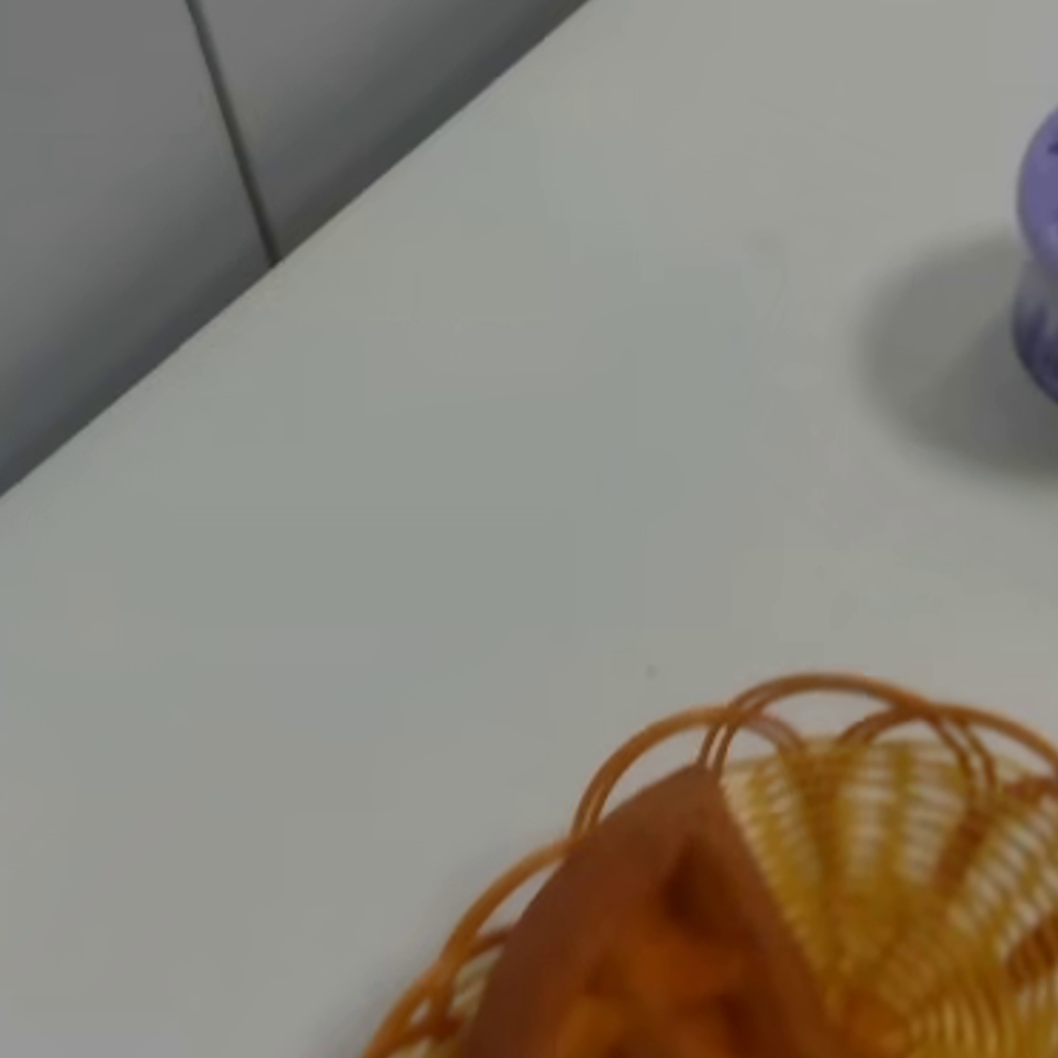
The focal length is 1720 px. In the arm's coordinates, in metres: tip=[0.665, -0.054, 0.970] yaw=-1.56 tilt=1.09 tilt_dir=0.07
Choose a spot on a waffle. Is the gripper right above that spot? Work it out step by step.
Waffle: pixel (648, 976)
Where the gripper would land: below the picture
Error right in the picture: about 0.022 m
Error up in the picture: about 0.060 m
Picture right, in the arm's axes = (cos(yaw), sin(yaw)) = (cos(-1.56), sin(-1.56)) = (0.011, -1.000)
Picture up, in the arm's axes = (-sin(yaw), cos(yaw)) = (1.000, 0.011)
Move = error right * picture right + error up * picture up = 0.022 * (0.011, -1.000) + 0.060 * (1.000, 0.011) = (0.060, -0.021) m
New position = tip + move = (0.665, -0.054) + (0.060, -0.021) = (0.725, -0.075) m
Length of the move = sqrt(0.060^2 + (-0.021)^2) = 0.064 m
Lined up (within 0.02 m)? 0.064 >= 0.02, so no
